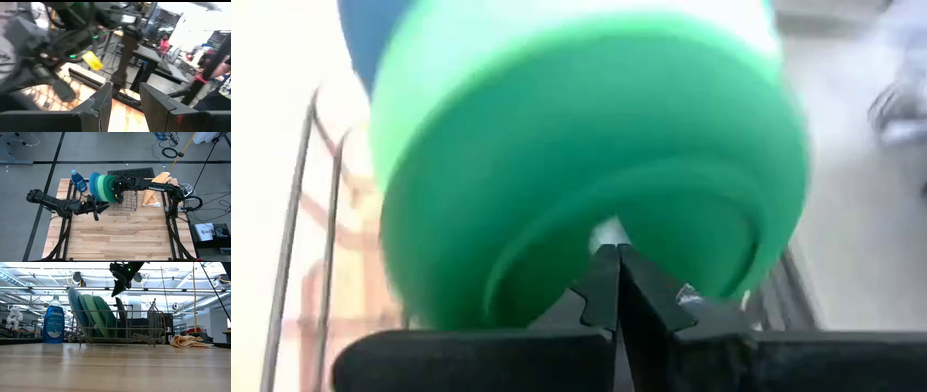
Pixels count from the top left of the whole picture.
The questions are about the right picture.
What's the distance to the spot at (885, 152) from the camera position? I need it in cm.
180.3 cm
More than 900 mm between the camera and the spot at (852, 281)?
yes
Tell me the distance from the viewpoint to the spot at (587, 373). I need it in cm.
3.5 cm
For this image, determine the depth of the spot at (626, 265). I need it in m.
0.089 m
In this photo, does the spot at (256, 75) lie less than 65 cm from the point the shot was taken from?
yes
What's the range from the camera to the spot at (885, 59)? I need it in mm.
2058 mm
